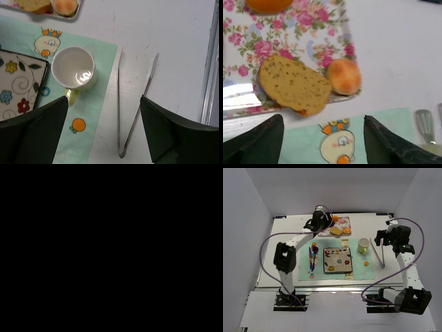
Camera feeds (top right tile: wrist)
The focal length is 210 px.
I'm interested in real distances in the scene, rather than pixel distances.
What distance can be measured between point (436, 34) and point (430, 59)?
90mm

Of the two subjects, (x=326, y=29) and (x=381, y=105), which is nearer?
(x=326, y=29)

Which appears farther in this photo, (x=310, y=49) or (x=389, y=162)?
(x=310, y=49)

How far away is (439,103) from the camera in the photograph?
0.54 meters

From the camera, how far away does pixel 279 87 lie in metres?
0.30

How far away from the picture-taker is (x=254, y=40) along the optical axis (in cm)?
33.0

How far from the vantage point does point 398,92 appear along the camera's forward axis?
1.544 ft

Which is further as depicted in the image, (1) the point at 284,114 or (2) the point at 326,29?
(2) the point at 326,29

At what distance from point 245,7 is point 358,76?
0.21 meters

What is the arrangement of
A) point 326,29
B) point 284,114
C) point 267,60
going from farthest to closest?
point 326,29 > point 284,114 > point 267,60

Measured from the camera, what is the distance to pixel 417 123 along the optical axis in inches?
18.92

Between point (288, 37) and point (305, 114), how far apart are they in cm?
13.8

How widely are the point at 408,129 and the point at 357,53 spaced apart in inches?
7.88

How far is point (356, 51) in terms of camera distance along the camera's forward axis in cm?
43.5

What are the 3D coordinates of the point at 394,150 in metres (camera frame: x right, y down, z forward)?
(0.025, 0.027, 0.083)

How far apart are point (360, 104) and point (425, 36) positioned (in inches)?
11.71

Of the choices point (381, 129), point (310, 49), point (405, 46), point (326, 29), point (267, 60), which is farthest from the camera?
point (405, 46)

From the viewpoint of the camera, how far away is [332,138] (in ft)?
1.19

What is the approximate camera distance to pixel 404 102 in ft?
1.55

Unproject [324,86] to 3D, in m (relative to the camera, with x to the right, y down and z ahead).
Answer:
(-0.013, 0.008, 0.338)

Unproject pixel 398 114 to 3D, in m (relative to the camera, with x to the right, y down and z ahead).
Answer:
(0.141, 0.071, 0.454)

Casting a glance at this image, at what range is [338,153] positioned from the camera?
36.2 centimetres

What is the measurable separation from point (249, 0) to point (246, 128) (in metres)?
0.18
